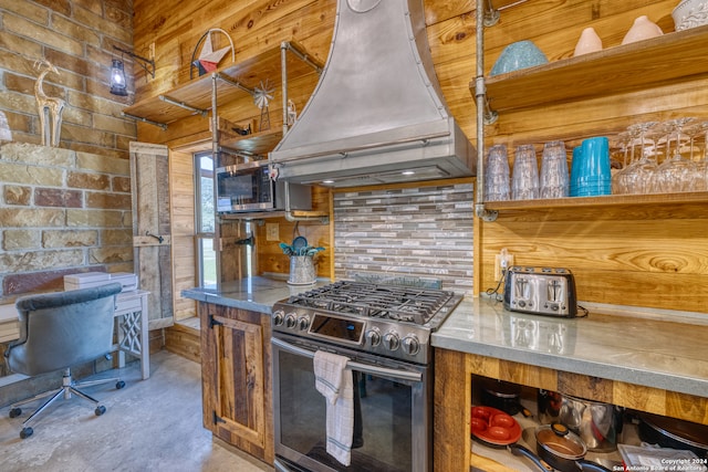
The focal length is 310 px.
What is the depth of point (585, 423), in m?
1.075
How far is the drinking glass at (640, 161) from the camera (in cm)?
114.5
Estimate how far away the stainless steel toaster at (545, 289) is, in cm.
128.1
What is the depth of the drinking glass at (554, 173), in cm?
127.5
